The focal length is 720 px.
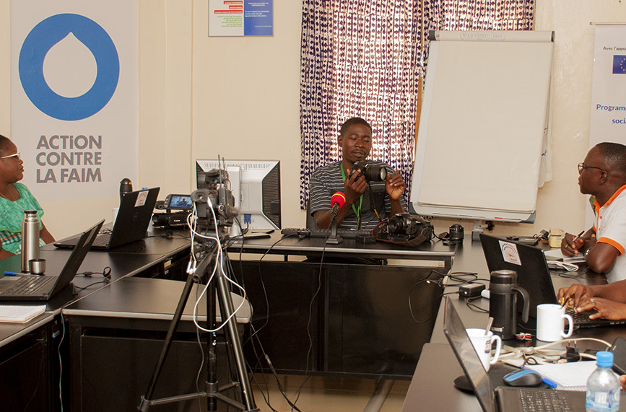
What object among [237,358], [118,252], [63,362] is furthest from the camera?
[118,252]

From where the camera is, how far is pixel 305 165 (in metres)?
5.27

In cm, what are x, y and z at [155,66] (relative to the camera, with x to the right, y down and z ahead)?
(-116, -104, 542)

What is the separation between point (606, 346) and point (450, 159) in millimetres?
3033

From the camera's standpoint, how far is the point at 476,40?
4870 mm

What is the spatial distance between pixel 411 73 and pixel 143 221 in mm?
2208

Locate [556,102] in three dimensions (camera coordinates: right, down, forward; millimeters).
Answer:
(1686, -716, 4850)

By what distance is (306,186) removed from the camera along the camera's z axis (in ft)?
17.4

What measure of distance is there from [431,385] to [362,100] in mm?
3649

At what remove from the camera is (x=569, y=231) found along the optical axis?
16.1ft

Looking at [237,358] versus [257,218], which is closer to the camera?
[237,358]

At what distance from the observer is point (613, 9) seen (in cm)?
471

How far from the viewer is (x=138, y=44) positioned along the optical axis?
5378 millimetres

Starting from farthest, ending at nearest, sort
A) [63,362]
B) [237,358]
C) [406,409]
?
[63,362] > [237,358] > [406,409]

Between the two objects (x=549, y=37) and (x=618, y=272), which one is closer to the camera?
(x=618, y=272)

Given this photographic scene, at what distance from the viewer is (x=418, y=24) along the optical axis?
16.6 ft

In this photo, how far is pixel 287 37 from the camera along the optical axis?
5289mm

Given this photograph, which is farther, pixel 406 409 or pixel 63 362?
pixel 63 362

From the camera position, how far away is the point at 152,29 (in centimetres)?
538

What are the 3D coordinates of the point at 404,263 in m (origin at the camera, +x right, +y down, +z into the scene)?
(0.59, 0.37, 4.61)

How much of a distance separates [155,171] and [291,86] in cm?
119

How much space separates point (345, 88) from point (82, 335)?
3054mm

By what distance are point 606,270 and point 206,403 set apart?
1.77 meters
